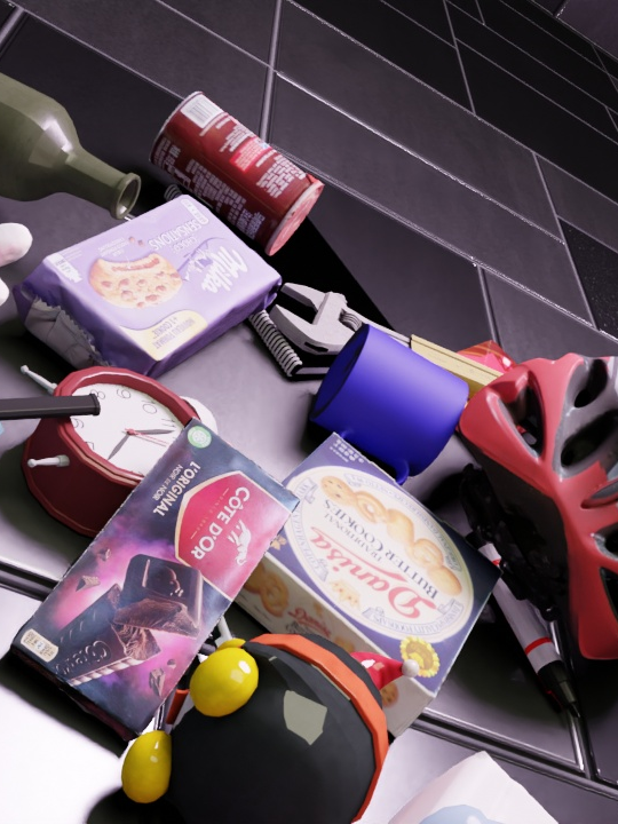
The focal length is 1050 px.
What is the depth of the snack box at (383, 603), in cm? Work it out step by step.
Edges: (283, 482), (465, 638)
Real span: about 14.4 cm
Apparent span = sqrt((465 - 283)^2 + (638 - 482)^2) = 240 px
Depth = focal length * real span / apparent span = 1050 * 14.4 / 240 = 63.0 cm
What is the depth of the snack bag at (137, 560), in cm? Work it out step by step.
Edges: (254, 462), (72, 697)
Real span: about 14.7 cm
Apparent span = sqrt((254 - 72)^2 + (697 - 462)^2) = 297 px
Depth = focal length * real span / apparent span = 1050 * 14.7 / 297 = 52.0 cm
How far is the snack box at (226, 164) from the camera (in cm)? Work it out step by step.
Edges: (167, 117), (300, 224)
Real span: about 13.5 cm
Apparent span = sqrt((300 - 167)^2 + (224 - 117)^2) = 171 px
Depth = focal length * real span / apparent span = 1050 * 13.5 / 171 = 82.9 cm
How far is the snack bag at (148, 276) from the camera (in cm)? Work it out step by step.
Edges: (55, 352), (235, 233)
Real span: about 14.4 cm
Apparent span = sqrt((235 - 55)^2 + (352 - 233)^2) = 216 px
Depth = focal length * real span / apparent span = 1050 * 14.4 / 216 = 70.0 cm
